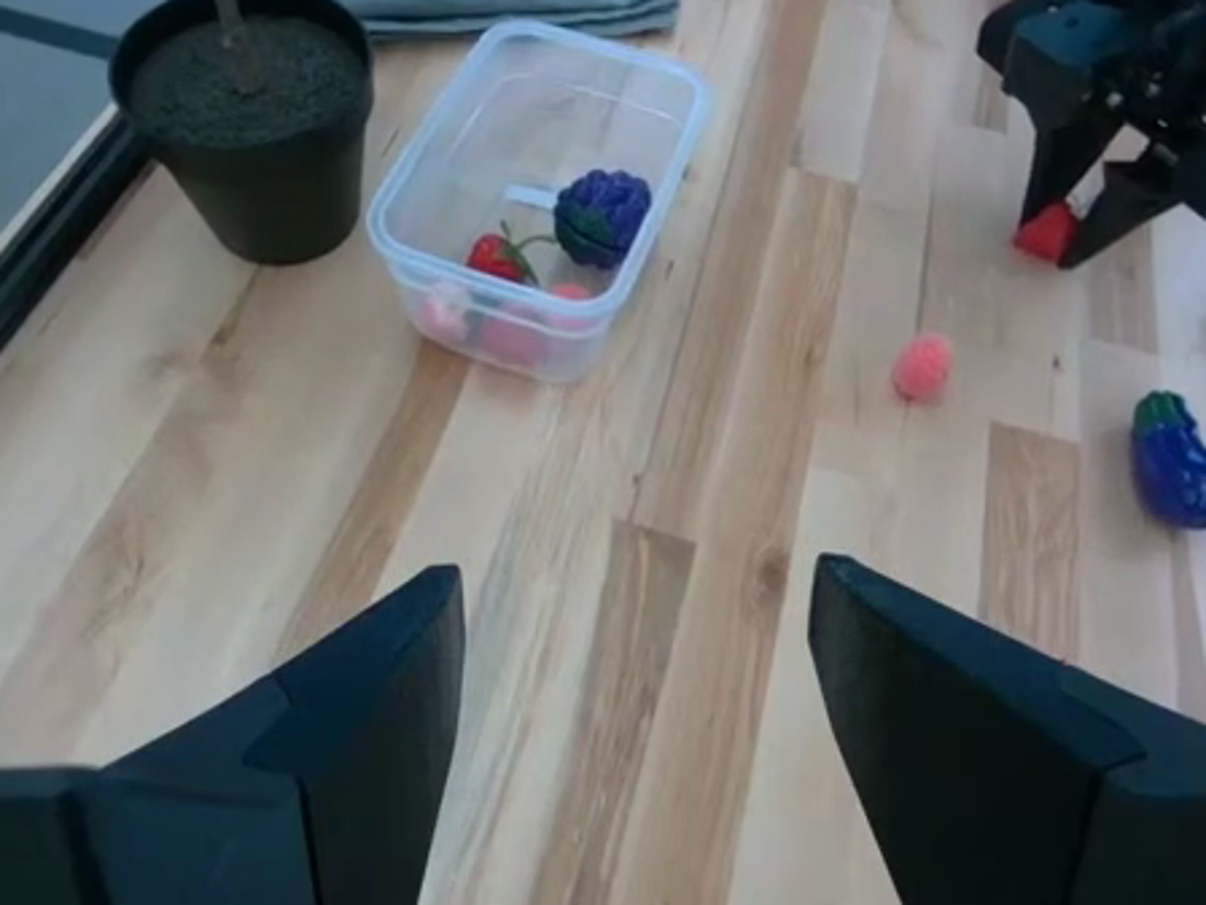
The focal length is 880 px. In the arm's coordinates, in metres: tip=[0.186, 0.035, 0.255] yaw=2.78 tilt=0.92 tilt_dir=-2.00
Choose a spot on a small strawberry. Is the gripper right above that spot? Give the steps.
Small strawberry: pixel (504, 254)
Spot straight below the gripper: (526, 868)
Offset right in the image ~ -0.017 m
Offset up in the image ~ 0.278 m
Image right, in the arm's axes = (cos(yaw), sin(yaw)) = (cos(2.78), sin(2.78)) = (-0.935, 0.354)
Image up, in the arm's axes = (-sin(yaw), cos(yaw)) = (-0.354, -0.935)
Move = offset right * image right + offset up * image up = -0.017 * (-0.935, 0.354) + 0.278 * (-0.354, -0.935) = (-0.083, -0.266) m
Goal = tip + move = (0.186, 0.035) + (-0.083, -0.266) = (0.103, -0.231) m
Length of the move = sqrt((-0.083)**2 + (-0.266)**2) = 0.279 m
Lined up (within 0.02 m)? 0.279 >= 0.02, so no
